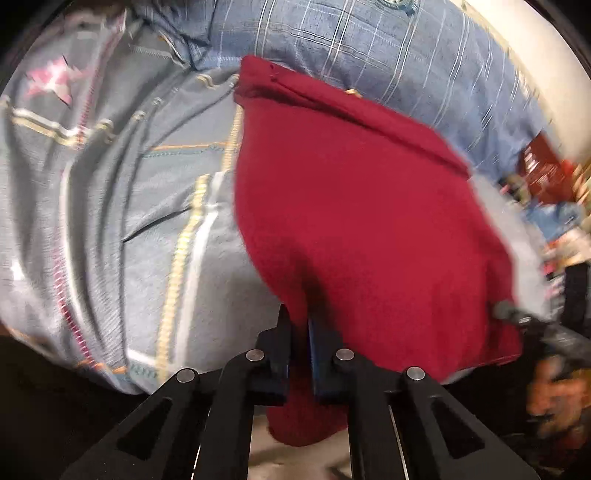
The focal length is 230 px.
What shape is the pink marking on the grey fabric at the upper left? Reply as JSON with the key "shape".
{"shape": "star"}

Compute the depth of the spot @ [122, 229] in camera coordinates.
Its depth is about 11.8 centimeters.

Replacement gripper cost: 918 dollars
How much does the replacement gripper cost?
The replacement gripper costs 918 dollars.

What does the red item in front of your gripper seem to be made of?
Soft cloth or fabric

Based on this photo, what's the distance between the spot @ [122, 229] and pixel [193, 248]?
It's about 5.5 centimeters.

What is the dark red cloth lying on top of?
The dark red cloth is lying on grey and blue fabric.

